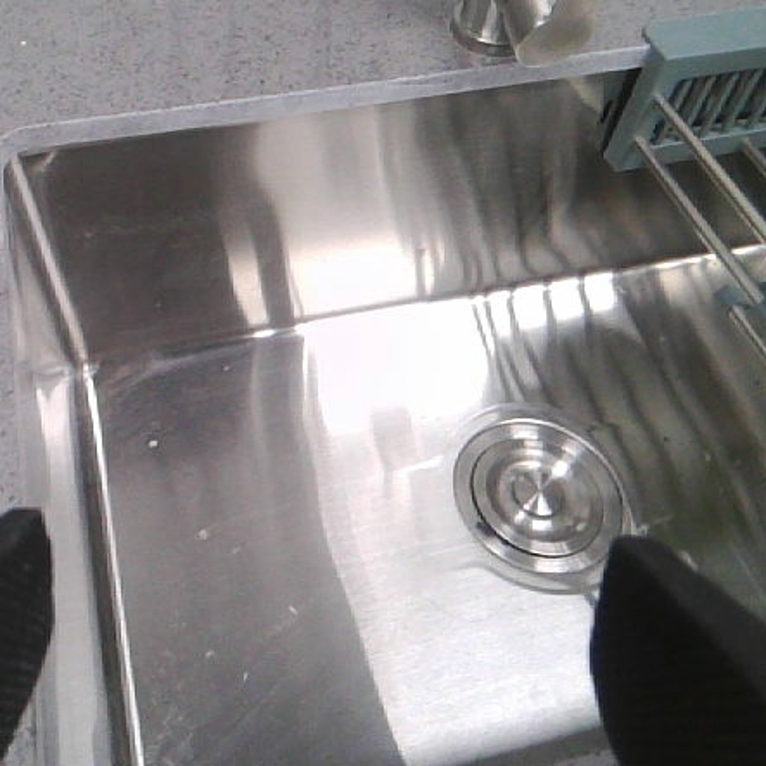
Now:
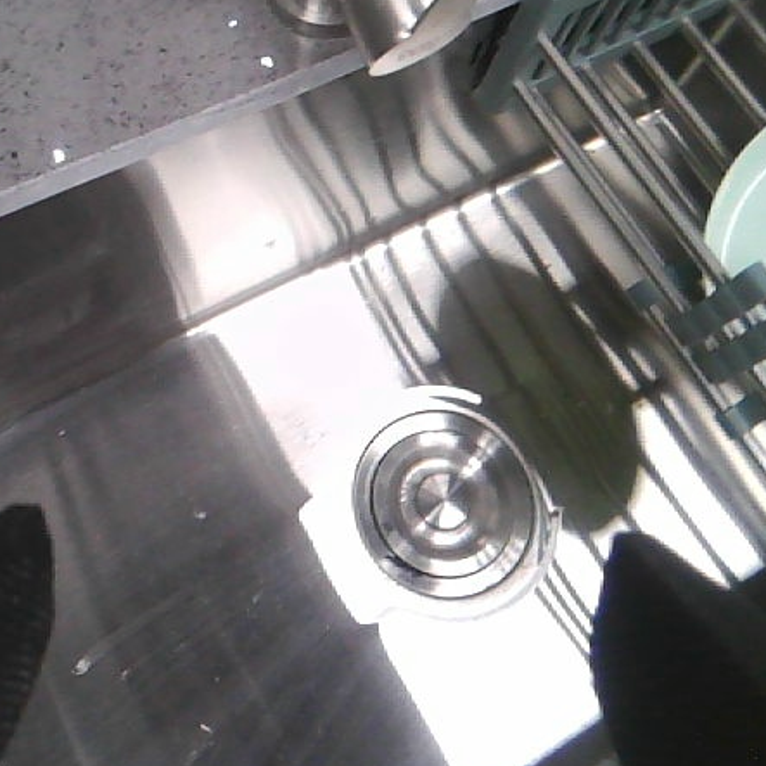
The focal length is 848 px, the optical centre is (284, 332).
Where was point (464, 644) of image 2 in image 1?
[537, 612]
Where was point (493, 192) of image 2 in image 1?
[613, 274]
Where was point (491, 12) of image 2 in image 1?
[618, 70]
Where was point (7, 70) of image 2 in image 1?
[268, 40]
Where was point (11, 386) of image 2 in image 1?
[197, 313]
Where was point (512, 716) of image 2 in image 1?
[576, 687]
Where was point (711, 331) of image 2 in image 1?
out of view
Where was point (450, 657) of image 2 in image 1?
[522, 620]
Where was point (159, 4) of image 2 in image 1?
[377, 24]
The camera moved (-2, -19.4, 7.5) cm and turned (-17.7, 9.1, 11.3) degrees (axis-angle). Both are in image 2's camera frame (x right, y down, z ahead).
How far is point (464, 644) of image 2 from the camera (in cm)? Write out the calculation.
Match in image 1: (537, 612)
Lens distortion: small
With the camera's turn undone = (537, 612) rotated by (17.7, -9.1, -11.3) degrees = (409, 299)
Shift in y = 299 − 644 = -345 px
Pixels from centre = 299 − 332 = -33 px
Depth = (focal length × move down − pixels from centre × move ahead) ÷ shift = (848 × (-19.4) − (-33) × 7.5) ÷ (-345) = (-16451.2 − (-247.5)) ÷ (-345) = -16203.7 ÷ (-345) = 47.0 cm
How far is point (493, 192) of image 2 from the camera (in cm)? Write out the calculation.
Match in image 1: (613, 274)
Lens distortion: small
With the camera's turn undone = (613, 274) rotated by (17.7, -9.1, -11.3) degrees = (441, -48)
Shift in y = -48 − 192 = -240 px
Pixels from centre = -48 − 332 = -380 px
Depth = (focal length × move down − pixels from centre × move ahead) ÷ shift = (848 × (-19.4) − (-380) × 7.5) ÷ (-240) = (-16451.2 − (-2850)) ÷ (-240) = -13601.2 ÷ (-240) = 56.7 cm
